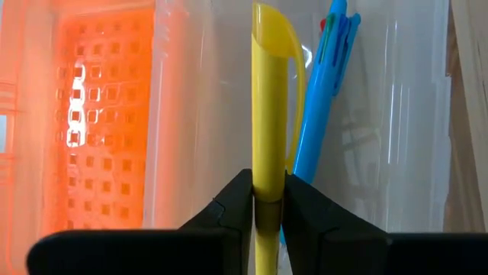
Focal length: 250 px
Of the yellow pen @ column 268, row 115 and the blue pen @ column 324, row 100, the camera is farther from the blue pen.
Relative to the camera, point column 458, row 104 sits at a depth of 126mm.
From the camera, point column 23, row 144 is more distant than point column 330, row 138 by 48mm.
